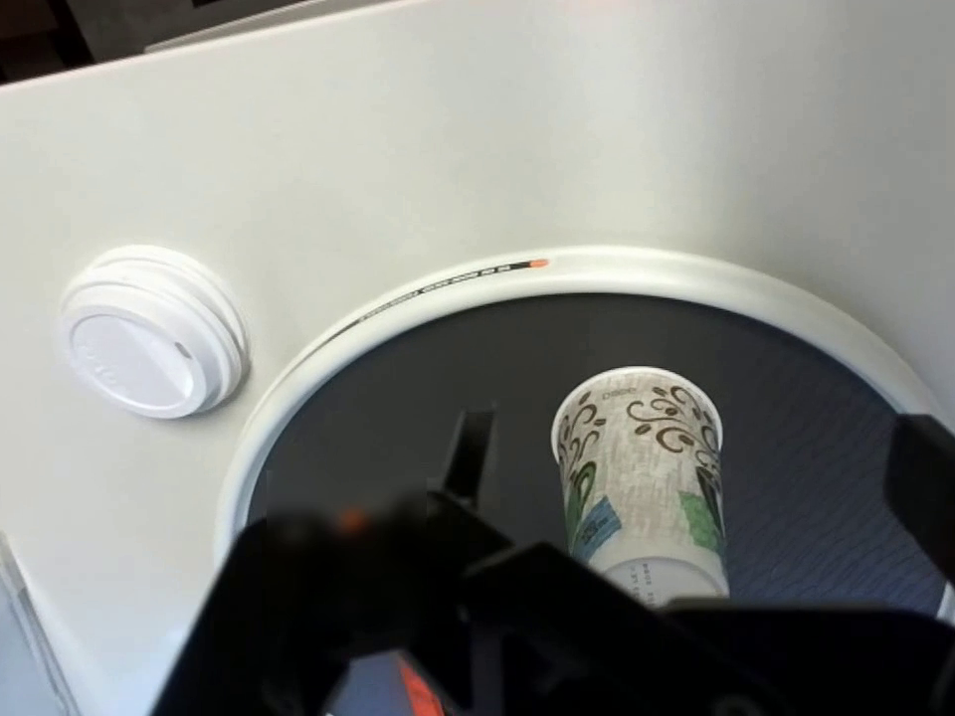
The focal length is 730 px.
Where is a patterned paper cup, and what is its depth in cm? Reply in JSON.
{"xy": [639, 419], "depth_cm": 33.6}
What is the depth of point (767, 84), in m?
0.32
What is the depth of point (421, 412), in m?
0.38
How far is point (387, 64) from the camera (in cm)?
32.2
